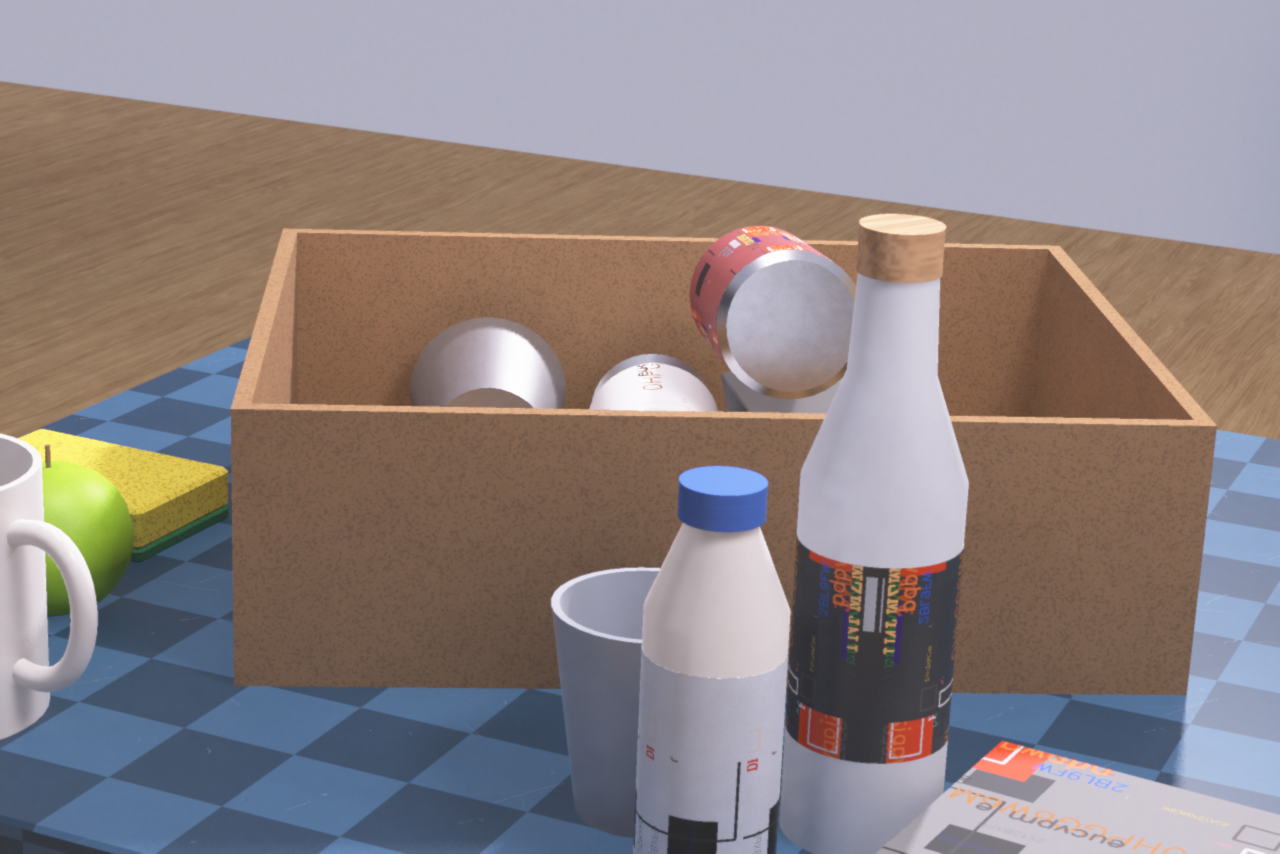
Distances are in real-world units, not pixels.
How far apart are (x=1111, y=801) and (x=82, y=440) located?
22.63 inches

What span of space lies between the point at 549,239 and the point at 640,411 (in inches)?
11.34

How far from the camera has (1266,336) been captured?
4.819 metres

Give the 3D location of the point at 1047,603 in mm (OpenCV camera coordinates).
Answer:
(170, 74, 1078)

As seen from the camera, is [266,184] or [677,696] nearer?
[677,696]

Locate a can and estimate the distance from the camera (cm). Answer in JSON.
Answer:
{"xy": [774, 311], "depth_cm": 112.5}

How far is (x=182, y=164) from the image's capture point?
230.37 inches

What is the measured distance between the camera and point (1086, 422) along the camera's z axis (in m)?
1.056

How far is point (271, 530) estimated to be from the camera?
104.7cm

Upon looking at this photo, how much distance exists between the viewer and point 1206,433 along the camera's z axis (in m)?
1.059

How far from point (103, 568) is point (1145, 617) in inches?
17.43

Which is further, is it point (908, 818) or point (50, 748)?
point (50, 748)

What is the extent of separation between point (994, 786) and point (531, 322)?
464mm

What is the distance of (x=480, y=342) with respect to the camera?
1.281m

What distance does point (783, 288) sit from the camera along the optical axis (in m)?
1.123

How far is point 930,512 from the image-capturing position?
0.900m

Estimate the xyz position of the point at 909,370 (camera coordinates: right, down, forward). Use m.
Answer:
(0.093, -0.020, 0.896)

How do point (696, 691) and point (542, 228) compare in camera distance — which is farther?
point (542, 228)
